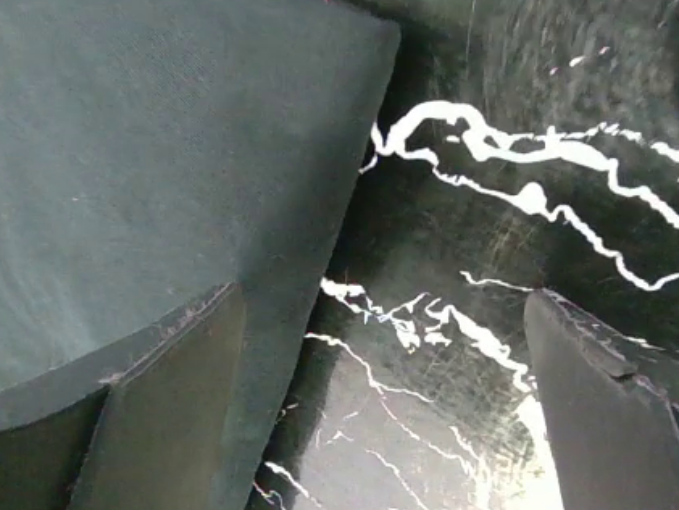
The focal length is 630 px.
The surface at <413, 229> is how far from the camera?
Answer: Somewhere near 17 cm.
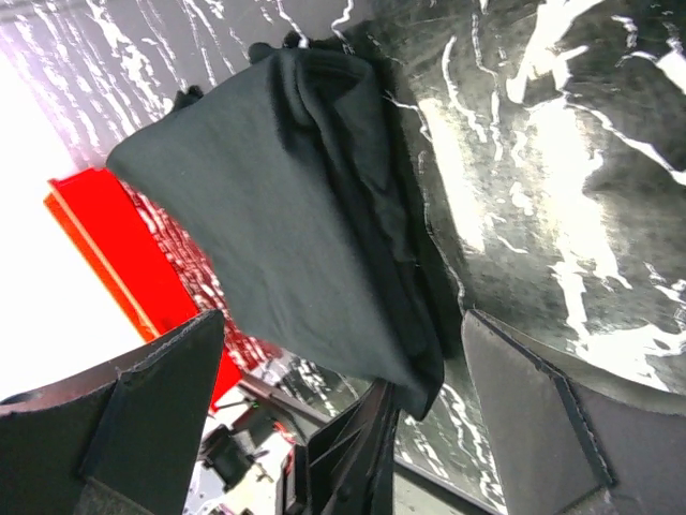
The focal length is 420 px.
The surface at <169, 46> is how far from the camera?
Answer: Somewhere near 30 cm.
